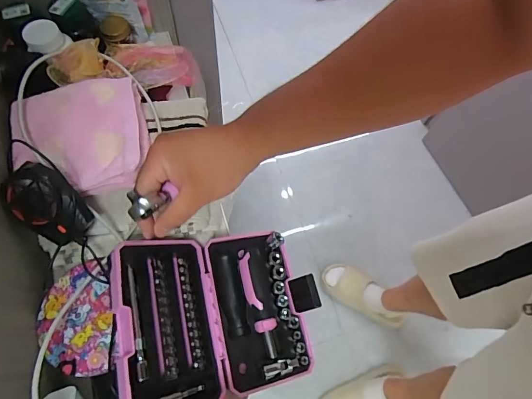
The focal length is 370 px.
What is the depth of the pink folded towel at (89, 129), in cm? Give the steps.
Endpoints: (13, 144), (150, 144)
True size: about 14.1 cm
Apparent size = 150 - 13 = 137 px
Depth = focal length * true size / apparent size = 370 * 14.1 / 137 = 38.1 cm
